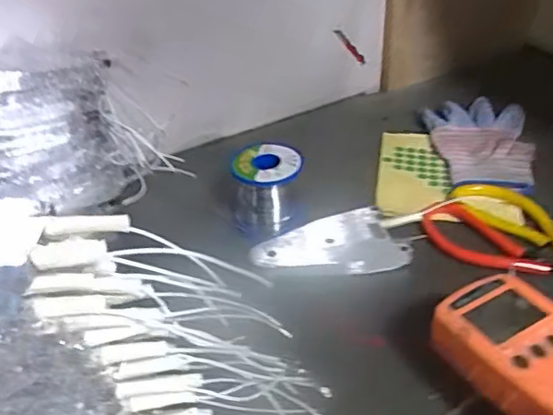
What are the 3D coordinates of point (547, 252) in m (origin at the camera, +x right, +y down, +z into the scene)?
(0.225, 0.037, 0.481)

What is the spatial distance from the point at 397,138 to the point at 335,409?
0.358 metres

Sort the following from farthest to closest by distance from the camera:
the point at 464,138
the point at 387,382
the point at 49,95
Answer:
the point at 464,138
the point at 49,95
the point at 387,382

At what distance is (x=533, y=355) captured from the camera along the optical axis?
0.324 m

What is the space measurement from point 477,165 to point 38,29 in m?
0.432

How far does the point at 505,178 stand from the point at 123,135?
0.361 metres

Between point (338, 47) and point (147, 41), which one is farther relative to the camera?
point (338, 47)

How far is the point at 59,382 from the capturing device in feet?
0.935

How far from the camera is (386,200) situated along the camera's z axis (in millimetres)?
563

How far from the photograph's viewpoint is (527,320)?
1.140 ft

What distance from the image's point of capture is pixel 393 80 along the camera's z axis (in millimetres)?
787

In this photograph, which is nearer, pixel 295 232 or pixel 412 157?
pixel 295 232

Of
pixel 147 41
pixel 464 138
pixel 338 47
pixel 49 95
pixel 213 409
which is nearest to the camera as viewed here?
pixel 213 409

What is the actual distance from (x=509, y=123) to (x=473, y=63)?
0.174 meters

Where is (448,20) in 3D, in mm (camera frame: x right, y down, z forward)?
(202, -220, 684)

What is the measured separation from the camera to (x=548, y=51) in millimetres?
796

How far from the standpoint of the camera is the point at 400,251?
0.482 meters

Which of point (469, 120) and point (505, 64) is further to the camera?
point (505, 64)

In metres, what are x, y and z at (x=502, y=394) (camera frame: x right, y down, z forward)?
(0.126, 0.104, 0.324)

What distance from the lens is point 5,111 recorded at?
460mm

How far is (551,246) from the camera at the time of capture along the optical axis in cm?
48.6

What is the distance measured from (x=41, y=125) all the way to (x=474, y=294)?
35.4 centimetres

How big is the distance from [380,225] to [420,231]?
36 millimetres
